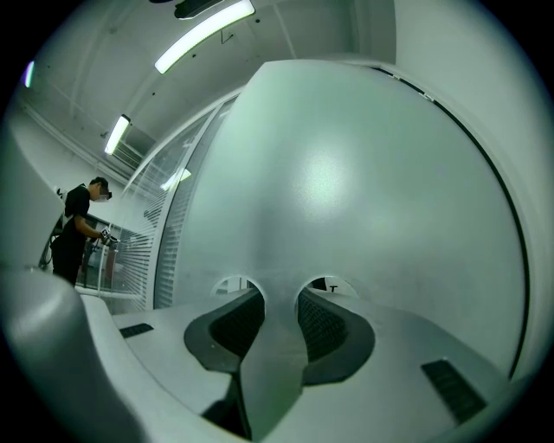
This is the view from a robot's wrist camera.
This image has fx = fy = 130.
Question: I need to know which is nearer the camera, the point at (x=183, y=202) or the point at (x=171, y=244). Answer in a sentence.
Answer: Of the point at (x=171, y=244) and the point at (x=183, y=202), the one nearer the lens is the point at (x=171, y=244).

Question: I need the actual distance from the point at (x=183, y=202) to the point at (x=193, y=165), not the on-screen one. Round it. Answer in a sentence.
Answer: The straight-line distance between the point at (x=183, y=202) and the point at (x=193, y=165) is 8 in.

Question: So how far away from us is the point at (x=193, y=165) in this picture? Round it. Answer in a sentence.
Answer: From the lens, the point at (x=193, y=165) is about 21 in away.

